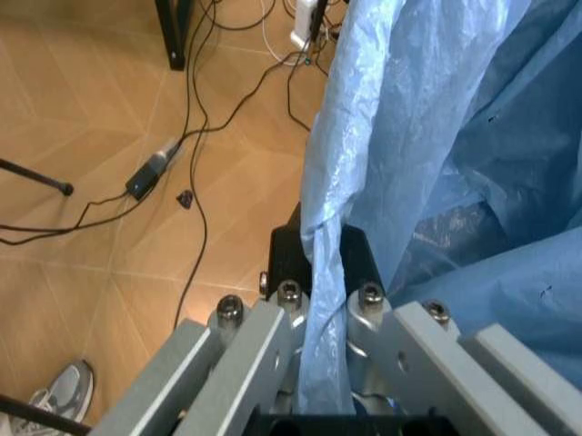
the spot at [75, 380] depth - 0.723 metres
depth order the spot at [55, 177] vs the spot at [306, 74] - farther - The spot at [306, 74]
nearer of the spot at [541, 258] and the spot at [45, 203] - The spot at [541, 258]
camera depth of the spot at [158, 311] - 0.843 metres
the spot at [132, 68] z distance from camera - 1.137 metres
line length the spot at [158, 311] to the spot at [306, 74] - 0.873 metres
